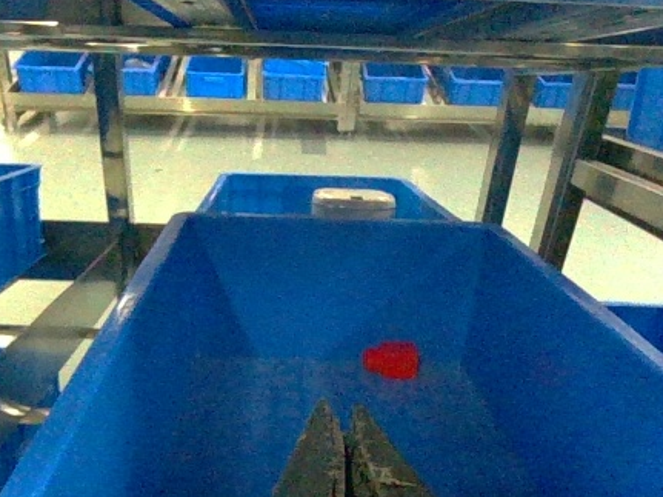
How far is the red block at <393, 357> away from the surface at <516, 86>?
563 mm.
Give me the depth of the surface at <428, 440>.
590 mm.
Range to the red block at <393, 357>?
691 mm.
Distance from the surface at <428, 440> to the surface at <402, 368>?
112 mm.
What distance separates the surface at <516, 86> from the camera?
1033 mm.
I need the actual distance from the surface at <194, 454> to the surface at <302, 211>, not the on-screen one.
624 mm.
